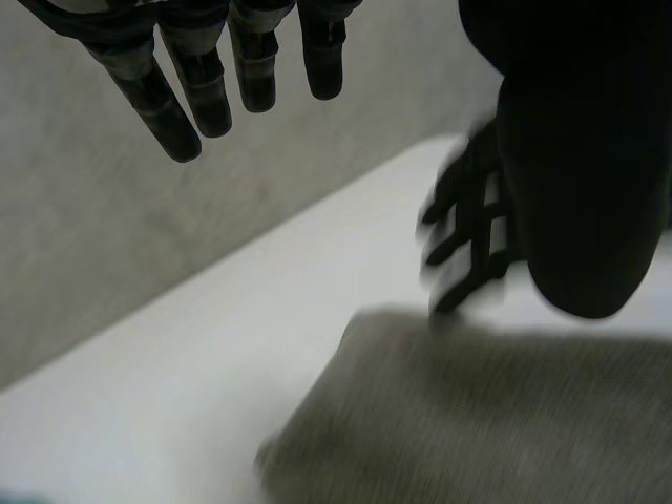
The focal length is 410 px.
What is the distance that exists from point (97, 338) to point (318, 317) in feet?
1.172

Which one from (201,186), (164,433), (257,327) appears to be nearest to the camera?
(164,433)

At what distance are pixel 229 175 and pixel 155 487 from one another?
18.64 inches

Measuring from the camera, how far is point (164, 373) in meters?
0.446

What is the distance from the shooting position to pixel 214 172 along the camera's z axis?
0.653m

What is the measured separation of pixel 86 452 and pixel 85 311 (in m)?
0.257

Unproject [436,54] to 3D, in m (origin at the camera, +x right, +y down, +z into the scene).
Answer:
(0.218, -0.443, 0.901)

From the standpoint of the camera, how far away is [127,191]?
57.9cm

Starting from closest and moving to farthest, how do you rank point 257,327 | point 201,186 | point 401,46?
point 257,327 → point 201,186 → point 401,46

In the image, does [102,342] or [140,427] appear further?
[102,342]

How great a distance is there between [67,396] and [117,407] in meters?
0.102

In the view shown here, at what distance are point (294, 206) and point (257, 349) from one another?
0.382 metres

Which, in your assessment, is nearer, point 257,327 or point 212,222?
point 257,327

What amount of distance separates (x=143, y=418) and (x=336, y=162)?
55.9 centimetres

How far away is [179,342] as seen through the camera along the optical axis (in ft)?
1.616

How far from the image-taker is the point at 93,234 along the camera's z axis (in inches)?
22.12

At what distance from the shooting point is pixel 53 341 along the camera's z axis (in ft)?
1.828

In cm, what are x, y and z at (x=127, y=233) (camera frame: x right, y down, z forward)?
(-30.1, -3.1, 58.9)

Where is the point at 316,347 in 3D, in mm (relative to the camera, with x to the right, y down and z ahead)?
(-20, 88, 395)

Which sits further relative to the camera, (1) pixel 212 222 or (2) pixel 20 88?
(1) pixel 212 222

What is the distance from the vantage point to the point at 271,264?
60.8 cm

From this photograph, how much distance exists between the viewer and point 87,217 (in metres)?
0.552

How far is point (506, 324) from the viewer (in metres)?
0.341
